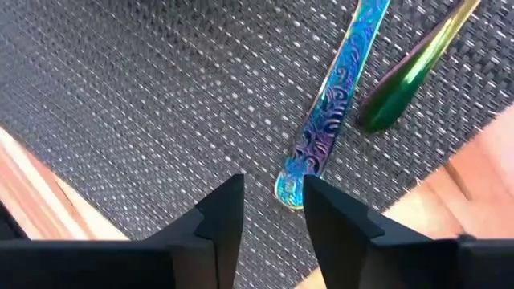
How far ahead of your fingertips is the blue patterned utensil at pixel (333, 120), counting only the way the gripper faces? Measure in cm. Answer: 1.7 cm
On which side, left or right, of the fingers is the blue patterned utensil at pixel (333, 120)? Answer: right
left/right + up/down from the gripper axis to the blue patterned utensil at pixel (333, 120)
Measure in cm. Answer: right: 2.3 cm; up: 2.5 cm
